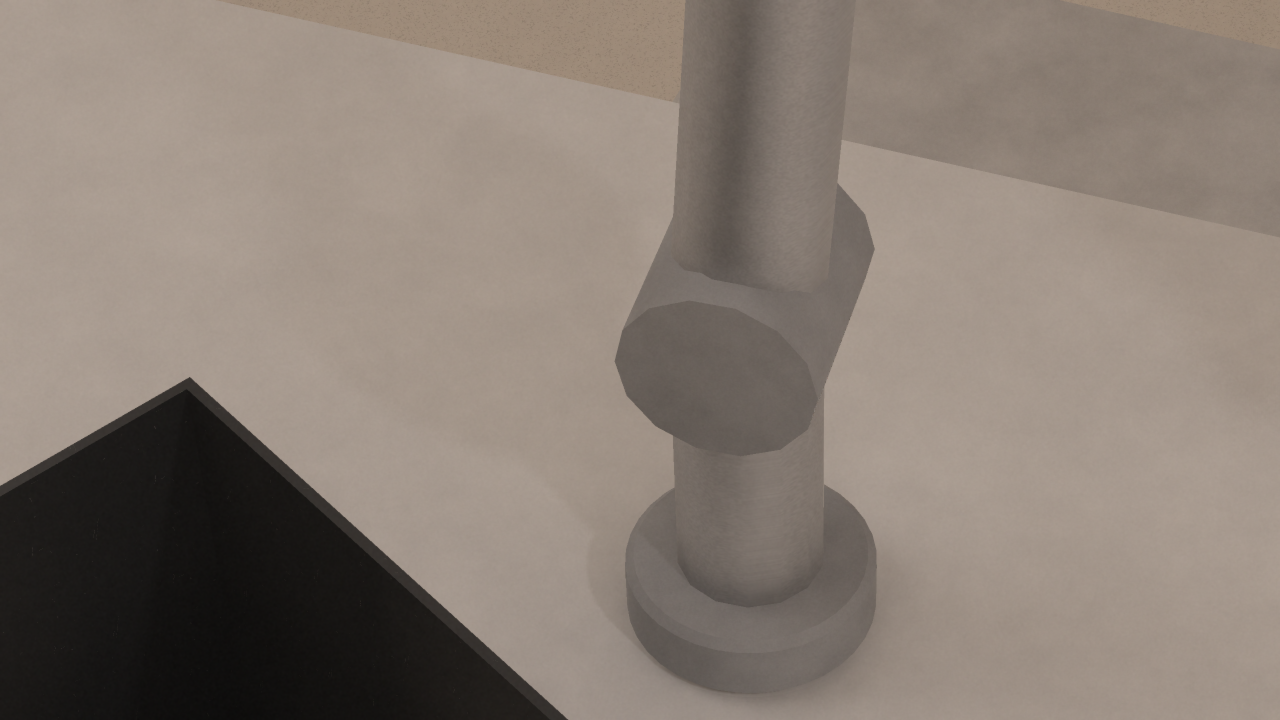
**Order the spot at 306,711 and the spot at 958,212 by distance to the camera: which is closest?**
The nearer one is the spot at 306,711.

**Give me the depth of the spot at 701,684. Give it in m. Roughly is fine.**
Roughly 1.6 m.

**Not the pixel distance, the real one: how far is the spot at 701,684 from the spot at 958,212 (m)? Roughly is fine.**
Roughly 0.3 m.

